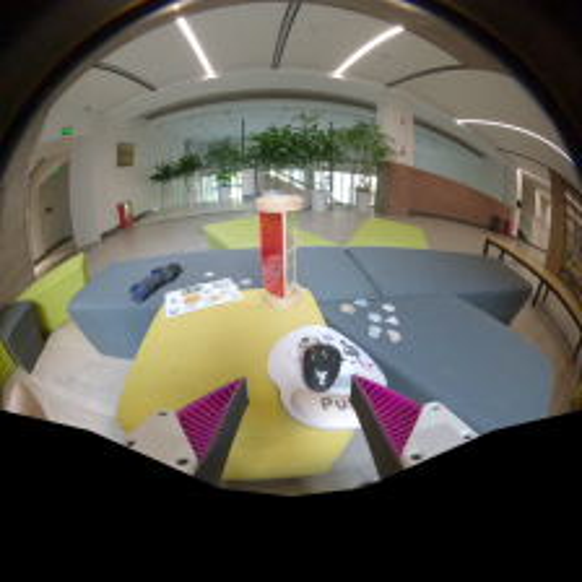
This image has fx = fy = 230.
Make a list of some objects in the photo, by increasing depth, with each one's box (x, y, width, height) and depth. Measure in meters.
1. white mouse pad: [268, 325, 119, 106], 0.279 m
2. black computer mouse: [301, 343, 42, 49], 0.338 m
3. small round sticker: [369, 325, 13, 13], 0.532 m
4. dark blue folded umbrella: [130, 262, 52, 42], 0.723 m
5. green potted plant: [244, 125, 55, 59], 3.325 m
6. green potted plant: [340, 120, 55, 93], 3.419 m
7. green potted plant: [296, 112, 50, 98], 3.441 m
8. red fire extinguisher box: [117, 200, 16, 29], 3.983 m
9. green potted plant: [205, 138, 37, 62], 5.119 m
10. green potted plant: [151, 158, 26, 50], 5.135 m
11. green potted plant: [174, 153, 31, 44], 5.201 m

